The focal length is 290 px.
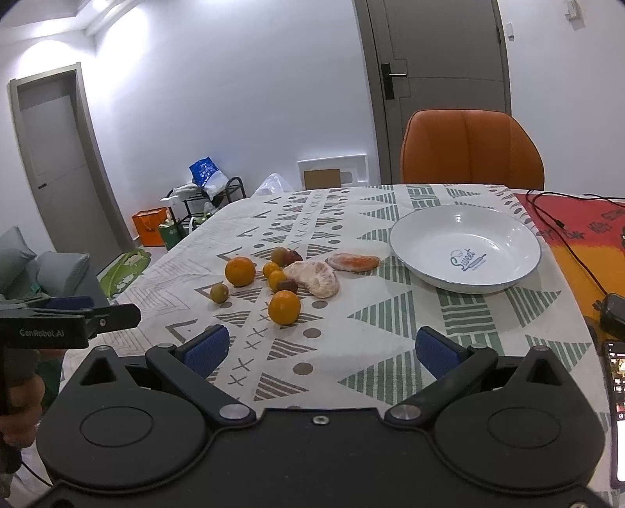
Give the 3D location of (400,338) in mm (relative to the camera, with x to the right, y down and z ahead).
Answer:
(78, 80, 274)

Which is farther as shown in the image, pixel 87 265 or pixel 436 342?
pixel 87 265

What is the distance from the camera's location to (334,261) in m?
0.390

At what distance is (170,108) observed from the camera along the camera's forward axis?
72.98 inches

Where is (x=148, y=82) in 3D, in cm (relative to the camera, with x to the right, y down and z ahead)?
(-139.8, -142.5, 174.2)

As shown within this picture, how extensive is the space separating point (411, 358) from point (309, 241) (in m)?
0.264

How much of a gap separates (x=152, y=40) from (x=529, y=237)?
8.654 feet

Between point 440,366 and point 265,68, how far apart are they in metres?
1.994

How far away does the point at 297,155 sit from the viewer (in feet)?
6.129

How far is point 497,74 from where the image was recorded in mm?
1249

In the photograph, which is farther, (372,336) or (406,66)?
(406,66)

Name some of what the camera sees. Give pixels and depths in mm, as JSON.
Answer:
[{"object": "empty white bowl", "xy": [465, 250], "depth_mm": 371}, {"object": "loose fruits", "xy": [281, 274], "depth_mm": 377}, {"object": "cloth-covered bench", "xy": [391, 336], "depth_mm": 277}]

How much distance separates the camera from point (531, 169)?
2.242 ft

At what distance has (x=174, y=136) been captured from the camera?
1983mm

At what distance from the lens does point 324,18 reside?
1.330 m

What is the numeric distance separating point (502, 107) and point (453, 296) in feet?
5.610

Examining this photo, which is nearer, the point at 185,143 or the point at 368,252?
the point at 368,252

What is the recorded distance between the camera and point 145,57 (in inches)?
63.65
